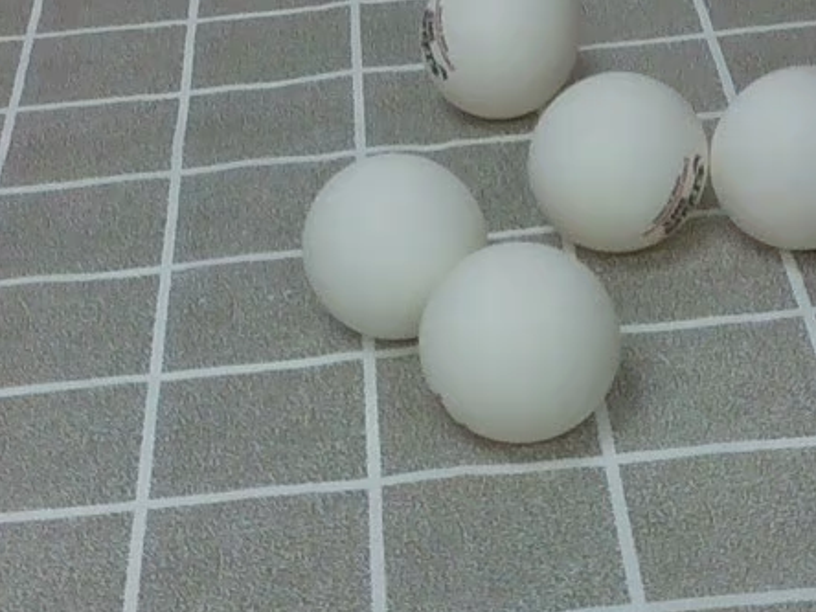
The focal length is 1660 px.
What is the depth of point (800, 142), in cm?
35.3
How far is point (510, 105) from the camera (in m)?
0.414
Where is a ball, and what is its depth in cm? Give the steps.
Location: (517, 348)
Opposite edges: (520, 241), (520, 442)
Size in the image = 442 - 241 = 201 px
Physical size: about 4.0 cm
Depth = focal length * physical size / size in the image = 1660 * 4.0 / 201 = 33.0 cm
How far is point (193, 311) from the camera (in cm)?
37.2
